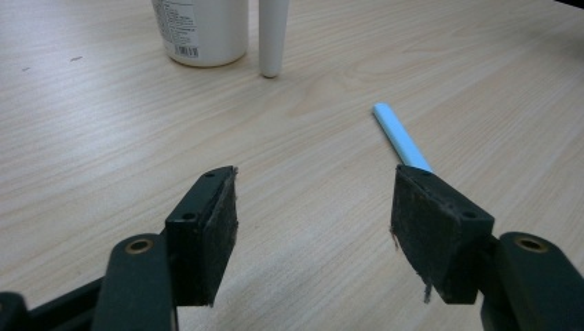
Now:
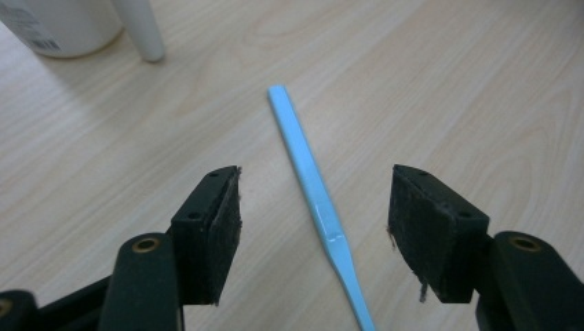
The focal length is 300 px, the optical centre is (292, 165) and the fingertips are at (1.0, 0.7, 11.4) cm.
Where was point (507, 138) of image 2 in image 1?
out of view
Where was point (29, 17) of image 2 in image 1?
[190, 24]
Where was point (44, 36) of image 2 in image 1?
[192, 43]
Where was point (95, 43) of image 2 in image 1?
[224, 58]
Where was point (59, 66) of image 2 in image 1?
[190, 72]
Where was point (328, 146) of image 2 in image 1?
[435, 157]
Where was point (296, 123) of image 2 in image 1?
[405, 133]
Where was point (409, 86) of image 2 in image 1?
[503, 123]
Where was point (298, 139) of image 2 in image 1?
[407, 145]
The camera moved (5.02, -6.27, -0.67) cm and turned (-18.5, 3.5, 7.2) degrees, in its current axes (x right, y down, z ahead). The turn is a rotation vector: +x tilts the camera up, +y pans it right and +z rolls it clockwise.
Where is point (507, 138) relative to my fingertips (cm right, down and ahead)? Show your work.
In image 1: out of view, so can't triangulate
Depth by eye: about 19.5 cm
Right of the camera: about 14.2 cm
Down from the camera: about -1.8 cm
From the fingertips = (right, down, depth) - fingertips = (14.2, -1.8, 19.5) - (1.0, 0.7, 11.4) = (13.2, -2.5, 8.1) cm
Between the fingers? no
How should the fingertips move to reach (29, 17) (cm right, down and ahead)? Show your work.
In image 1: (190, 24)
Lens distortion: small
With the camera's turn undone = (190, 24) rotated by (18.5, -3.5, -7.2) degrees = (112, -107)
Parallax in y = -107 - 17 = -124 px
Pixels from centre = -107 - 165 = -272 px
Depth = (focal length * move down - pixels from centre * move ahead) / parallax = (300 * (-6.27) - (-272) * (-0.67)) / (-124) = (-1881 - 182.24) / (-124) = -2063.24 / (-124) = 16.6 cm
Right of the camera = (x - centre x) * depth / focal length = (29 - 292) * 16.6 / 300 = -14.6 cm
Down from the camera = (y - centre y) * depth / focal length = (17 - 165) * 16.6 / 300 = -8.2 cm
From the fingertips = (right, down, depth) - fingertips = (-14.6, -8.2, 16.6) - (1.0, 0.7, 11.4) = (-15.6, -8.9, 5.2) cm
Between the fingers? no
